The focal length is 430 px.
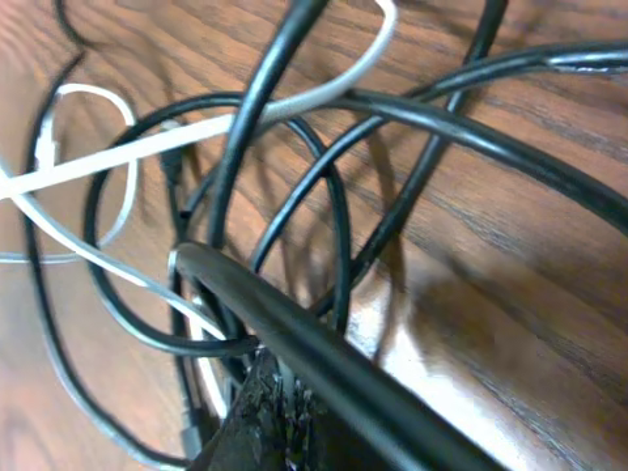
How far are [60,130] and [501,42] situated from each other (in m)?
0.259

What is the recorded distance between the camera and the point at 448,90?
10.2cm

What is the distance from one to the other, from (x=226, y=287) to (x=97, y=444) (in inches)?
7.90

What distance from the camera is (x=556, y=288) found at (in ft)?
0.324

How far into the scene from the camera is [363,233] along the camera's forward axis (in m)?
0.128

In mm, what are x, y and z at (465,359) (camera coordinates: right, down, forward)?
(37, 31, 109)

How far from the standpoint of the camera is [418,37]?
4.79 inches

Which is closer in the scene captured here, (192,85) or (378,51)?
(378,51)

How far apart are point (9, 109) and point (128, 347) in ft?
0.829

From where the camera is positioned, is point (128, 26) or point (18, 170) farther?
point (18, 170)

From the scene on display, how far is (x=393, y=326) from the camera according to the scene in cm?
12.1

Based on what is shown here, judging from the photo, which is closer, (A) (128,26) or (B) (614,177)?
(B) (614,177)

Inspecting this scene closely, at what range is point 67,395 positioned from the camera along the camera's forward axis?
0.760 ft

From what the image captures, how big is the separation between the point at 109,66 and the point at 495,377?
0.775 ft

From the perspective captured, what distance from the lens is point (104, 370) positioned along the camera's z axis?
210mm

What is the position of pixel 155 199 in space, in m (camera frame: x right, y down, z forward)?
(-0.074, -0.017, 0.192)

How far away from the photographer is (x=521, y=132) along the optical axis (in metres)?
0.105
